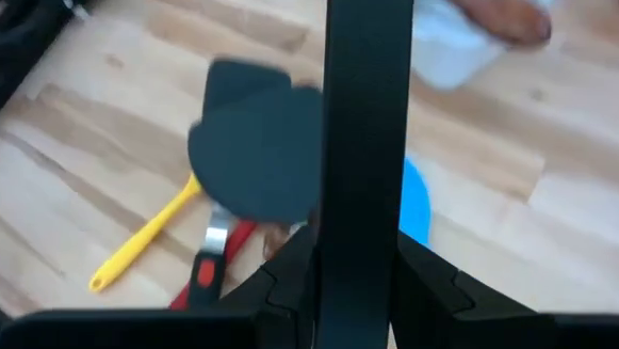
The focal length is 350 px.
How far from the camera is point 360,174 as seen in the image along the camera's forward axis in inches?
3.19

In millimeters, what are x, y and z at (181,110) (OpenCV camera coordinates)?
(-137, -69, 376)

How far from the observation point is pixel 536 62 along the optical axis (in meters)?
0.324

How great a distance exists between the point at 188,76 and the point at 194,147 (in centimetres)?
14.3

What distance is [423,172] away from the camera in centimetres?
31.2

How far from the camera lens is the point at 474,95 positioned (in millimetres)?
325

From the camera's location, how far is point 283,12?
1.276 feet

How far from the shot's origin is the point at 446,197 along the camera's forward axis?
0.302 m

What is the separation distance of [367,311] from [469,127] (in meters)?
0.279

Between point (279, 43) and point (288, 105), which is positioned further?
point (279, 43)

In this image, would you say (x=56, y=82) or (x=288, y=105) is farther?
(x=56, y=82)

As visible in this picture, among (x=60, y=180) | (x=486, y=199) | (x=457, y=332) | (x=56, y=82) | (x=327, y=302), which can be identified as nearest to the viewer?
(x=457, y=332)

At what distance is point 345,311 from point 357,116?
0.154 ft

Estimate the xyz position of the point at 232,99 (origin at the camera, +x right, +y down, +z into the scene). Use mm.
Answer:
(-69, -67, 316)

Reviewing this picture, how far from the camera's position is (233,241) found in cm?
31.2

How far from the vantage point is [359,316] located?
85 mm

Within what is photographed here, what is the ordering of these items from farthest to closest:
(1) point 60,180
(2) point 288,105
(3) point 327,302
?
1. (1) point 60,180
2. (2) point 288,105
3. (3) point 327,302

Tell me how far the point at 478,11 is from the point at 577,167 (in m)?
0.161

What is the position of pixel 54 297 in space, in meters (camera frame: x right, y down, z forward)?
(-0.250, 0.120, 0.340)

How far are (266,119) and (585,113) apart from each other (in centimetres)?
28.1

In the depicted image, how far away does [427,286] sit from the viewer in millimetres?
65

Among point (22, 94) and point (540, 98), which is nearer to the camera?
point (540, 98)

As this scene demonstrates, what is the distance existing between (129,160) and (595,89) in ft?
1.502
